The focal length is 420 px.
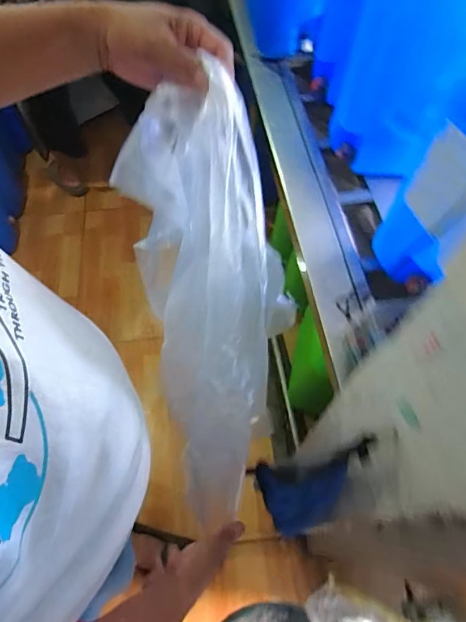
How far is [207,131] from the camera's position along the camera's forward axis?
0.34 metres

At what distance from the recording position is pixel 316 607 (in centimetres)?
69.3

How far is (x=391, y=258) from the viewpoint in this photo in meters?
0.79

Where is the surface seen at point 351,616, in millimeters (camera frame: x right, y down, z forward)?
(168, 436, 658)

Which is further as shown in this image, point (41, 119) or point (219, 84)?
point (41, 119)

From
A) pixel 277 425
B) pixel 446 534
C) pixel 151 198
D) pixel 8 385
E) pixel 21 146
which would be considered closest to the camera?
pixel 8 385

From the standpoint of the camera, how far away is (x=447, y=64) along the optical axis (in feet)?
2.27

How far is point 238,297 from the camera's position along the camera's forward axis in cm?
43.7

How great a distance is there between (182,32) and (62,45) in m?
0.10

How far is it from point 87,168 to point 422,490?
1.52 metres

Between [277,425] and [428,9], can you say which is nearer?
[428,9]

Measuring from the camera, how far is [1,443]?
0.24 m

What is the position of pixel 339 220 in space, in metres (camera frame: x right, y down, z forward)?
(0.217, -0.190, 0.869)

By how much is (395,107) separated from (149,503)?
3.612 ft

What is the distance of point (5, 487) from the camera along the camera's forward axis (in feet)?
0.81

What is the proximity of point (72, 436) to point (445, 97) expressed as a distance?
793 mm

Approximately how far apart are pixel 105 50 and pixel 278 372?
1.14 meters

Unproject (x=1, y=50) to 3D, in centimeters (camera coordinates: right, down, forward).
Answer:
(-19.0, -21.4, 31.5)

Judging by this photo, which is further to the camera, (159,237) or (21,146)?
(21,146)

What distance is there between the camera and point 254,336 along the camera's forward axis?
514 millimetres

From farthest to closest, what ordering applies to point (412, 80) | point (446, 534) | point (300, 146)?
point (300, 146), point (412, 80), point (446, 534)

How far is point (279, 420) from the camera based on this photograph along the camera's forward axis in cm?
136.1

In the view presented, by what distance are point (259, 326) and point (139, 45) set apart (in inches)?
12.56
